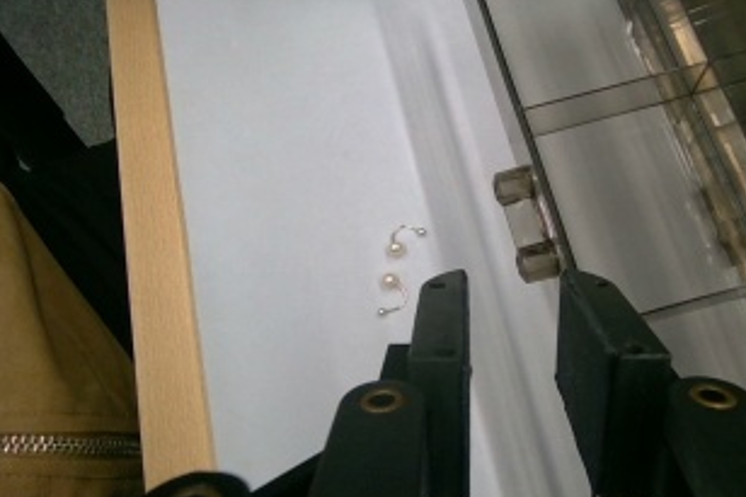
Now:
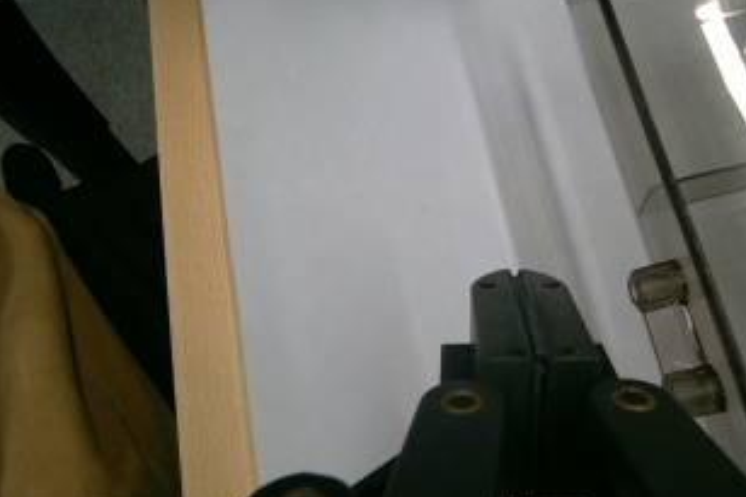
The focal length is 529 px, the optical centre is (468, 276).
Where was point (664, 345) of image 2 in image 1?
[518, 228]
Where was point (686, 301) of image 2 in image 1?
[534, 195]
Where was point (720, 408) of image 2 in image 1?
[556, 273]
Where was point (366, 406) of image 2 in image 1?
[297, 311]
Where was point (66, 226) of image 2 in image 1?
[26, 193]
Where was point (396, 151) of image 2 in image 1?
[323, 107]
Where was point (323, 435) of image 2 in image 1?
[260, 335]
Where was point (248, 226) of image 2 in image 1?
[196, 169]
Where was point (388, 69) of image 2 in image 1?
[317, 41]
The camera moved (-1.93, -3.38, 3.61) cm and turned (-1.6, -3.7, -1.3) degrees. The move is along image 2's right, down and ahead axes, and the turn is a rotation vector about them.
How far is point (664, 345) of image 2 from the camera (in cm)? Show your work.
Same point in image 1: (518, 228)
Lens distortion: small
With the camera's turn undone = (518, 228) rotated by (1.6, 3.7, 1.3) degrees = (554, 214)
Parallax in y = 214 - 345 = -131 px
Pixels from centre = 214 - 276 = -62 px
Depth = (focal length * move down - pixels from centre * move ahead) / parallax = (529 * (-3.38) - (-62) * 3.61) / (-131) = (-1788.02 - (-223.82)) / (-131) = -1564.2 / (-131) = 11.9 cm
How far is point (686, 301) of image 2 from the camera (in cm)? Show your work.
Same point in image 1: (534, 195)
Lens distortion: small
With the camera's turn undone = (534, 195) rotated by (1.6, 3.7, 1.3) degrees = (571, 181)
Parallax in y = 181 - 301 = -120 px
Pixels from centre = 181 - 276 = -95 px
Depth = (focal length * move down - pixels from centre * move ahead) / parallax = (529 * (-3.38) - (-95) * 3.61) / (-120) = (-1788.02 - (-342.95)) / (-120) = -1445.07 / (-120) = 12.0 cm
